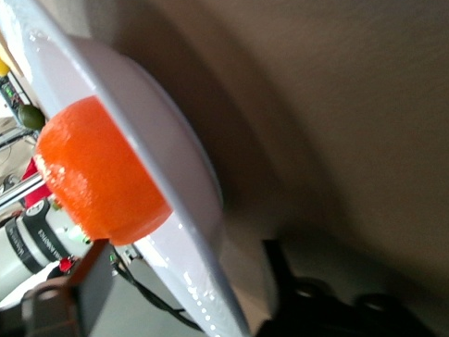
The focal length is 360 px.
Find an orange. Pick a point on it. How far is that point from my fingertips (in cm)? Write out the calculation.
Where the fingertips would meet: pixel (186, 251), depth ≈ 16.4 cm
Orange: pixel (88, 163), depth ≈ 14.9 cm
Ahead = object depth - fingertip depth = 14.9 - 16.4 = -1.5 cm
Right of the fingertips ≈ -4.0 cm
Down from the fingertips ≈ -4.2 cm
Total distance = √(ahead² + right² + down²) = √((-1.5)² + (-4.0)² + (-4.2)²) = 6.0 cm
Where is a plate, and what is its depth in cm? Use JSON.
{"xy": [176, 151], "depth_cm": 11.2}
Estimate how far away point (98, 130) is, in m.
0.152
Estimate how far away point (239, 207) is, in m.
0.161
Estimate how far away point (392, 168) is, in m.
0.078
